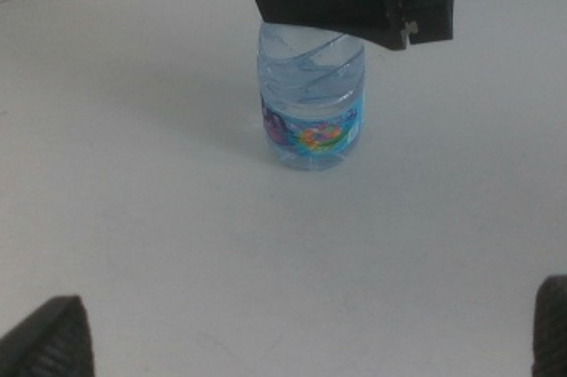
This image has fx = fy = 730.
The colourful label @ column 312, row 137 appears at a camera distance of 449 millimetres.
